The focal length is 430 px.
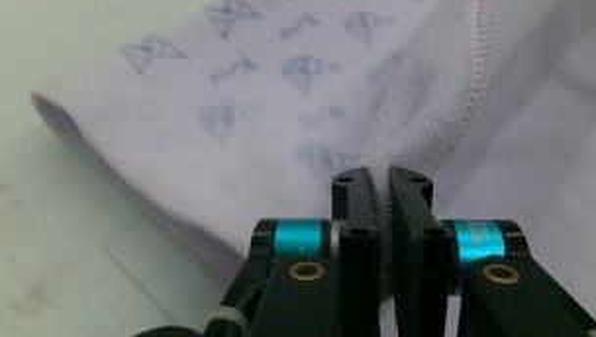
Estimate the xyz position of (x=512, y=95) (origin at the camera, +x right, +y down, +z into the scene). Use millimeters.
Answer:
(121, -41, 230)

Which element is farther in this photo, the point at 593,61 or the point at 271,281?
the point at 593,61

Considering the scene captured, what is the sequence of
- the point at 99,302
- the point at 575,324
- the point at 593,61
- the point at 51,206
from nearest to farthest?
the point at 575,324, the point at 99,302, the point at 51,206, the point at 593,61

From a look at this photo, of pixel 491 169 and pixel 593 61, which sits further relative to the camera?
pixel 593 61

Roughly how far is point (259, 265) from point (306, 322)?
0.024 metres

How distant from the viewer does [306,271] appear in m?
0.074

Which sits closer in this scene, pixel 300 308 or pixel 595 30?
pixel 300 308

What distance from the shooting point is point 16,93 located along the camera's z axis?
22.4 cm

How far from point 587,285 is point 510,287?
0.454 feet

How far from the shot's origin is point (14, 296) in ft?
0.541

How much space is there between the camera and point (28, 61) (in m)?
0.237

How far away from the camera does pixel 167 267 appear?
0.564 ft

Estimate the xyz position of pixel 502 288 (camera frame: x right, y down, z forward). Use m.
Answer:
(0.033, 0.019, 0.065)

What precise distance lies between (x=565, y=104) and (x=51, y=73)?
0.907 feet

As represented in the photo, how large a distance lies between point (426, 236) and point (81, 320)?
0.453ft

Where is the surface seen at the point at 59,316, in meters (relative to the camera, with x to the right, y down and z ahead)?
(-0.086, 0.054, 0.161)

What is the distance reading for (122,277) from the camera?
0.169m

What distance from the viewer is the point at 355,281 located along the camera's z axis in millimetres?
82

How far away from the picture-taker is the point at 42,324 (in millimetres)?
159

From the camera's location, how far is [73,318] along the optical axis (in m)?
0.160

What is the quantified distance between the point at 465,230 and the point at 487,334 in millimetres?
26

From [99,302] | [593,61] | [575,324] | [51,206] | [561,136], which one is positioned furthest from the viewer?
[593,61]

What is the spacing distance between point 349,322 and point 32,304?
136mm
